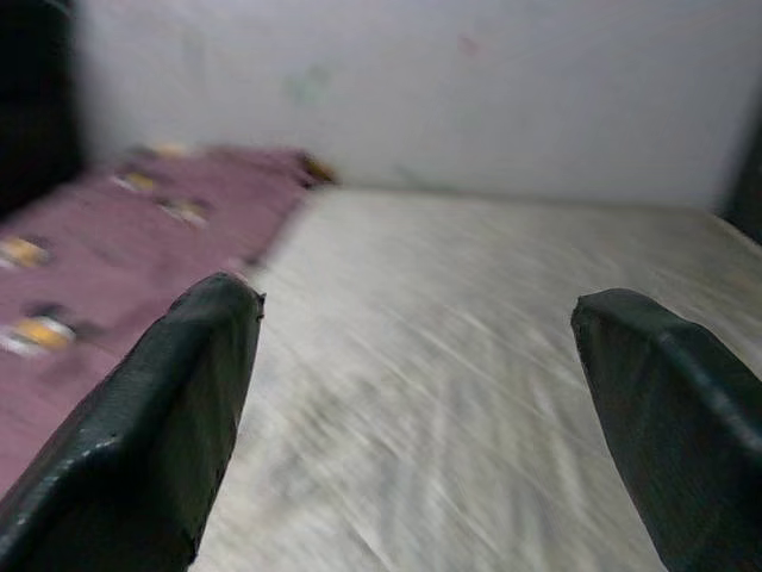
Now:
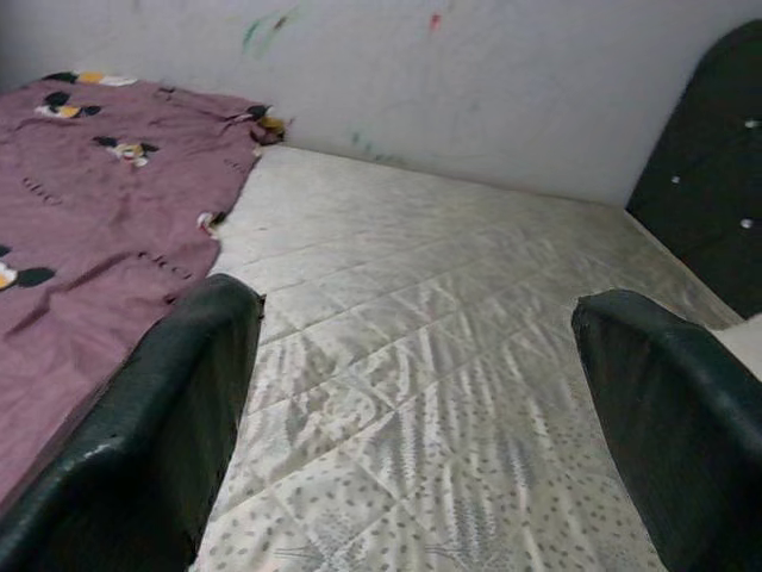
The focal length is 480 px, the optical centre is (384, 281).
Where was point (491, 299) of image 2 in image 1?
[525, 324]
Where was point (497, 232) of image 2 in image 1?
[549, 253]
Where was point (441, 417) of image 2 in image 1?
[444, 461]
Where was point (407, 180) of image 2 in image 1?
[455, 207]
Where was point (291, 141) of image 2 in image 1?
[339, 181]
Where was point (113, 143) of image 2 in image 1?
[171, 204]
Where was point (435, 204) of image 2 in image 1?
[481, 229]
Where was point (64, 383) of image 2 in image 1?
hidden
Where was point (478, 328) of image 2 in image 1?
[507, 359]
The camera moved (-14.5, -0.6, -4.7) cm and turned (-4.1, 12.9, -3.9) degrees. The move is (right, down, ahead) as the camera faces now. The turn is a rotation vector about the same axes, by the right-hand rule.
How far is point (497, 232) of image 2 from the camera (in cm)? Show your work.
In image 1: (549, 253)
Lens distortion: small
With the camera's turn undone = (549, 253) rotated by (4.1, -12.9, 3.9) degrees = (438, 228)
Disparity in x = 438 − 497 = -59 px
Pixels from centre = 438 − 384 = 54 px
Depth = (focal length × move right − pixels from centre × move ahead) / disparity = (480 × (-14.5) − 54 × (-4.7)) / (-59) = (-6960 − (-253.8)) / (-59) = -6706.2 / (-59) = 113.7 cm
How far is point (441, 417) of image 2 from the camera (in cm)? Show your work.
In image 1: (444, 461)
Lens distortion: small
With the camera's turn undone = (444, 461) rotated by (4.1, -12.9, 3.9) degrees = (324, 423)
Disparity in x = 324 − 441 = -117 px
Pixels from centre = 324 − 384 = -60 px
Depth = (focal length × move right − pixels from centre × move ahead) / disparity = (480 × (-14.5) − (-60) × (-4.7)) / (-117) = (-6960 − 282) / (-117) = -7242 / (-117) = 61.9 cm
